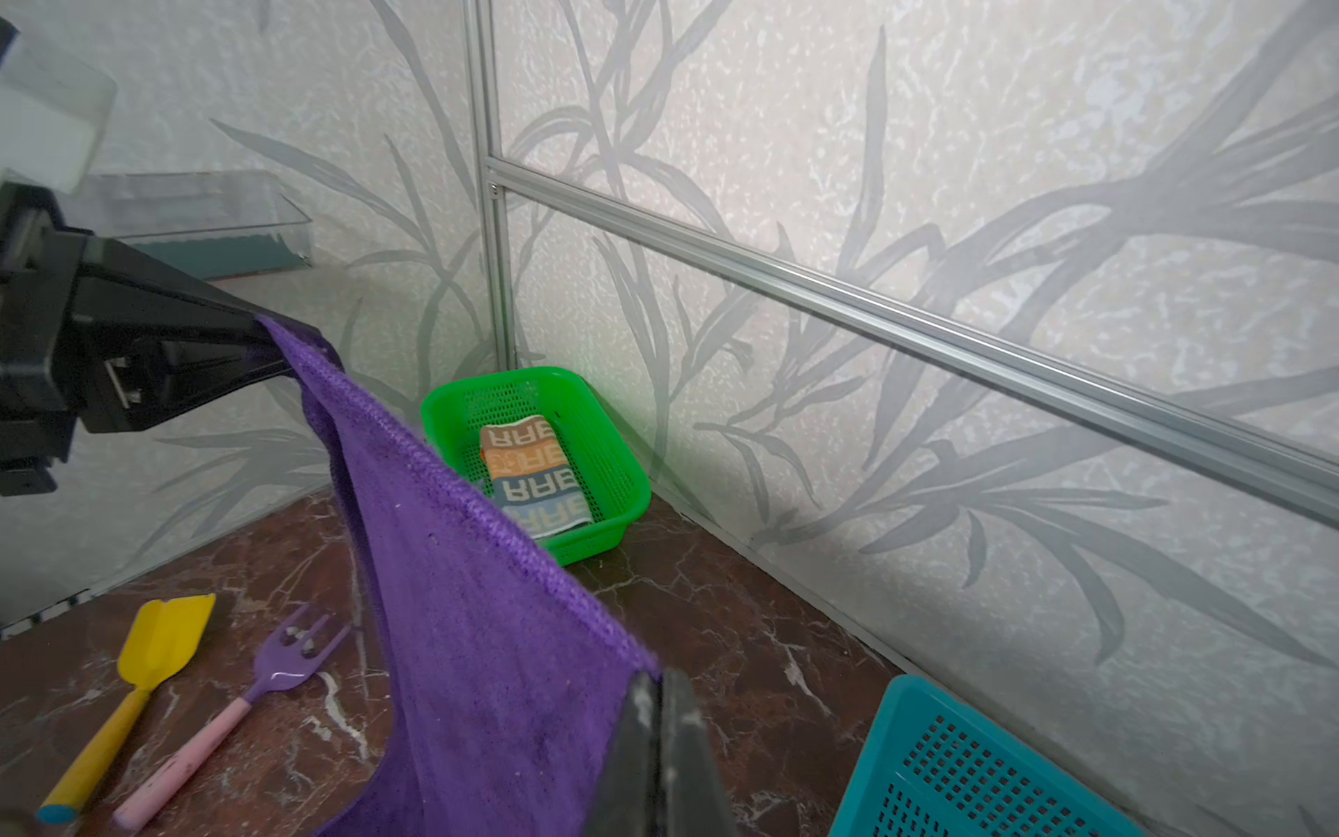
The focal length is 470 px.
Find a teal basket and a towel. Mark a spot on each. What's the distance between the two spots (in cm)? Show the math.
Teal basket: pixel (946, 777), depth ≈ 47.7 cm
Towel: pixel (537, 492), depth ≈ 72.2 cm
Offset in the image plane ≈ 52.9 cm
Depth offset = 72.2 - 47.7 = 24.5 cm
Straight-line distance = sqrt(offset in the image plane^2 + depth offset^2) = sqrt(52.9^2 + 24.5^2) = 58.3 cm
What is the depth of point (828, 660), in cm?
59.3
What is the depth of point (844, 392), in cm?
55.3
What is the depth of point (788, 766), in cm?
49.9
